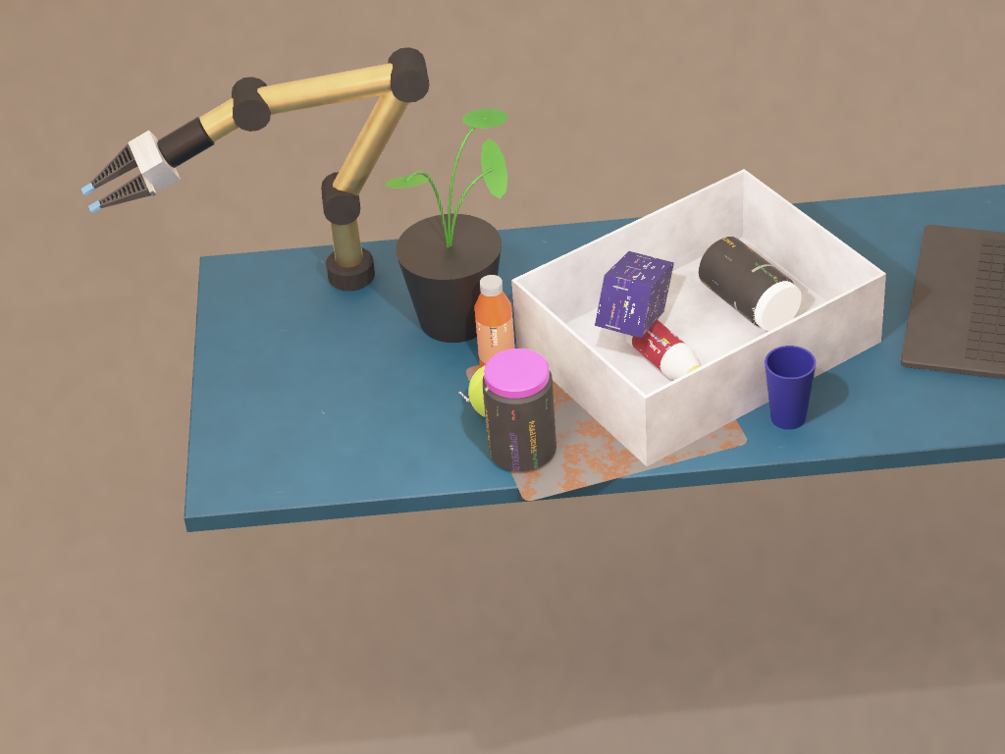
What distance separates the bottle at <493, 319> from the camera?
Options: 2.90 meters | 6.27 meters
2.90 meters
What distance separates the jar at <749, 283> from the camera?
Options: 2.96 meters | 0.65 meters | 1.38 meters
2.96 meters
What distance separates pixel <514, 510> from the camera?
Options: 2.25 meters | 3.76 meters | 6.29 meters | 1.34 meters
3.76 meters
